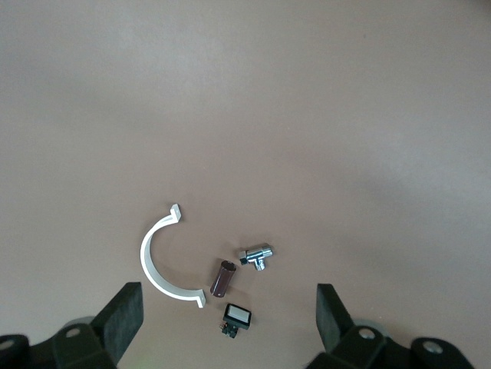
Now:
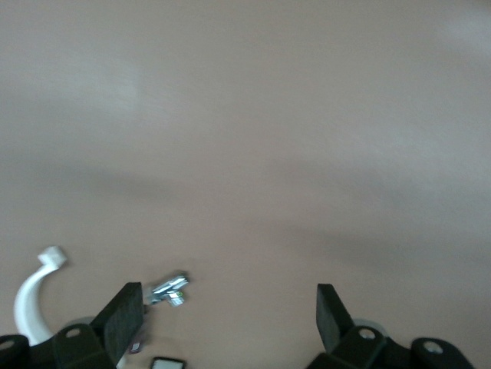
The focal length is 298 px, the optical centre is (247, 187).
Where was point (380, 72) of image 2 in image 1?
[469, 126]
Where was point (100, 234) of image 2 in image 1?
[214, 203]
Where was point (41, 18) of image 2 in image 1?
[213, 30]
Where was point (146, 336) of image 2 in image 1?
[227, 287]
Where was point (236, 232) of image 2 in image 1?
[319, 225]
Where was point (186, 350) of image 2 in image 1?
[254, 304]
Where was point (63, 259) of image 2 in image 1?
[179, 215]
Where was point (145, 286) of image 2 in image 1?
[239, 250]
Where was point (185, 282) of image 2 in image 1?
[270, 254]
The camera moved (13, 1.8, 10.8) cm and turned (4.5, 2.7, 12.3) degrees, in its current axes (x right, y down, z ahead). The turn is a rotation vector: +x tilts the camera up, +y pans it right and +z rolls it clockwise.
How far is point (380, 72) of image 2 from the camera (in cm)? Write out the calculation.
Match in image 1: (469, 126)
Lens distortion: small
Corrected for the turn = (469, 126) rotated by (-4.5, -2.7, -12.3) degrees = (430, 109)
Disparity in x = 430 − 380 = 50 px
Pixels from centre = 430 − 247 = 183 px
Depth = (focal length × move right − pixels from centre × move ahead) ÷ disparity = (298 × 13 − 183 × 10.8) ÷ 50 = (3874 − 1976.4) ÷ 50 = 1897.6 ÷ 50 = 38.0 cm
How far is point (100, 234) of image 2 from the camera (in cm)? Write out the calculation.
Match in image 1: (214, 203)
Lens distortion: small
Corrected for the turn = (214, 203) rotated by (-4.5, -2.7, -12.3) degrees = (206, 235)
Disparity in x = 206 − 100 = 106 px
Pixels from centre = 206 − 247 = -41 px
Depth = (focal length × move right − pixels from centre × move ahead) ÷ disparity = (298 × 13 − (-41) × 10.8) ÷ 106 = (3874 − (-442.8)) ÷ 106 = 4316.8 ÷ 106 = 40.7 cm
